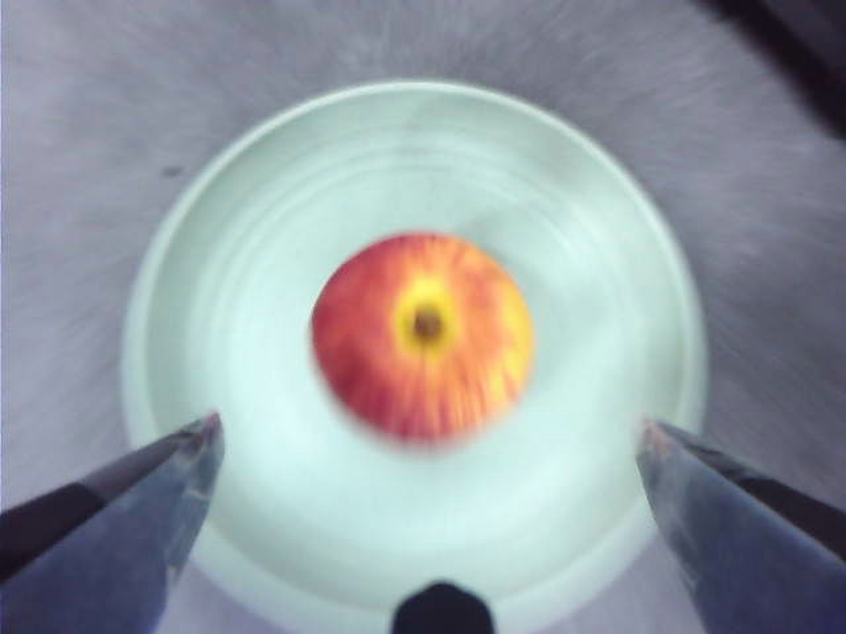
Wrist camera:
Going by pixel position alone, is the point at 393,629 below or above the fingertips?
below
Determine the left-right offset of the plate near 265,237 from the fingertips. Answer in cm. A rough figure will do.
7 left
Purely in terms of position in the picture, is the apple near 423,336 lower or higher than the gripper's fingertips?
higher
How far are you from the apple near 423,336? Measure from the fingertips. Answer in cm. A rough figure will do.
4
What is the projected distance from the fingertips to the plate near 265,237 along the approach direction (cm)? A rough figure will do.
12
